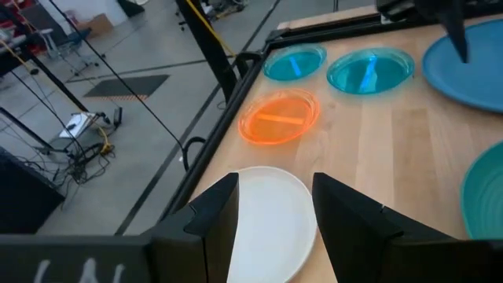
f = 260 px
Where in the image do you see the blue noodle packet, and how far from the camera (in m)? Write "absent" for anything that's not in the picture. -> absent
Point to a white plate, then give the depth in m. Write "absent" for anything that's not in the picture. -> (270,212), 0.357 meters
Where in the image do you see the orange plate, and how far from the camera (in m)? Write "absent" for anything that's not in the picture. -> (280,118), 0.496 meters
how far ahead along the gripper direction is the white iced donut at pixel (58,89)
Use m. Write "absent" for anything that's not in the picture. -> absent
